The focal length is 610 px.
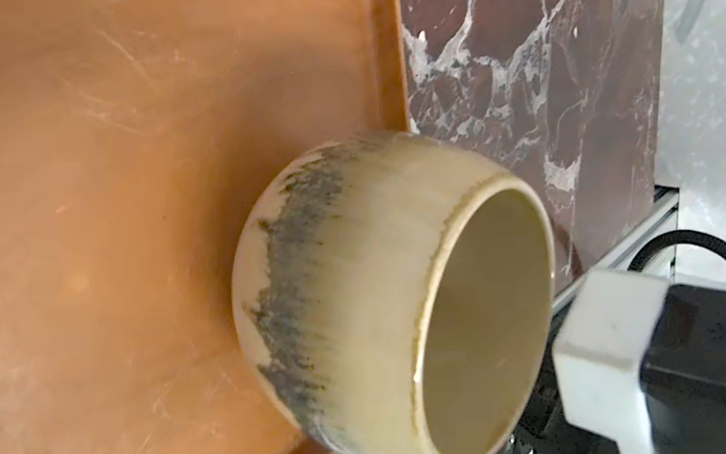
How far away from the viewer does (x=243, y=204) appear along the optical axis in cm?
22.1

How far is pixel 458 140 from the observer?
0.34 m

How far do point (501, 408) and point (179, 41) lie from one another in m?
0.16

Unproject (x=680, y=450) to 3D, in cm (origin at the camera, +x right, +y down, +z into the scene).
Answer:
(7.5, 5.0, 15.8)

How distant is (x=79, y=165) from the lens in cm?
17.1

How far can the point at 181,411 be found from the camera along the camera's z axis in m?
0.21

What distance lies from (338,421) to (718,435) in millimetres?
91

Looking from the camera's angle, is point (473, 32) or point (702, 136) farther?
point (702, 136)

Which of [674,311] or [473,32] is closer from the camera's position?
[674,311]

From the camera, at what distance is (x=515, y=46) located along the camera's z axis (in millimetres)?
369

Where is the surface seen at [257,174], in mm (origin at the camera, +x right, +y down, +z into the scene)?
(-40, -19, 224)

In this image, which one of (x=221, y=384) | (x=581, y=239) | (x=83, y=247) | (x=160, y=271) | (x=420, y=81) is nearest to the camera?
(x=83, y=247)

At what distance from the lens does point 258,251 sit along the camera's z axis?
185 millimetres

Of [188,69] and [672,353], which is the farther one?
[188,69]

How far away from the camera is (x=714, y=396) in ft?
0.47

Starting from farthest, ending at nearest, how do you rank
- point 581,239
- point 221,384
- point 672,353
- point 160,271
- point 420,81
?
1. point 581,239
2. point 420,81
3. point 221,384
4. point 160,271
5. point 672,353

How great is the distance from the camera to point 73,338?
178 millimetres

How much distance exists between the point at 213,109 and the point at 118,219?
0.158 feet

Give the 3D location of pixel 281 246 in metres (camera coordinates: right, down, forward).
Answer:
(-0.025, 0.005, 0.180)

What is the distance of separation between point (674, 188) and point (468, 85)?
45.2 centimetres

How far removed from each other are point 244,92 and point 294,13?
0.04m

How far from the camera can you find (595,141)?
489 millimetres

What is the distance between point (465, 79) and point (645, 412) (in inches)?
8.39
